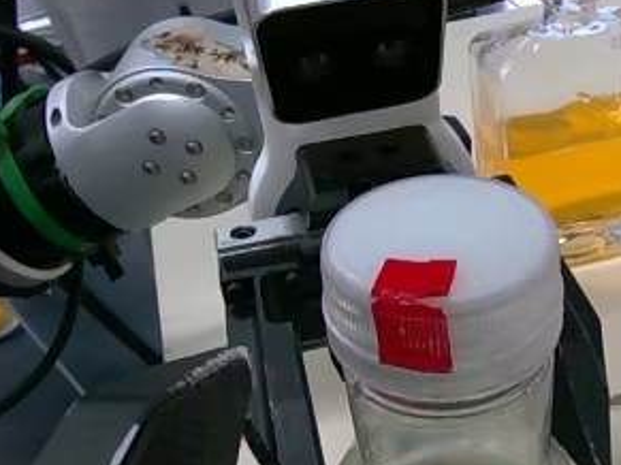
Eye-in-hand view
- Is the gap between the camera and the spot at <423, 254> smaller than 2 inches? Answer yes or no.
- No
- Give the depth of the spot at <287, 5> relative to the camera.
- The depth is 6.7 inches.
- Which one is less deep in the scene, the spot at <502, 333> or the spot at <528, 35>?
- The spot at <502, 333> is nearer.
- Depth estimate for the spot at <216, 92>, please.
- The spot at <216, 92> sits about 11.9 inches away.
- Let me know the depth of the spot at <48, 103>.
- Its depth is about 12.3 inches.
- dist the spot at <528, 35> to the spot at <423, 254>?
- It comes to 11.7 inches.
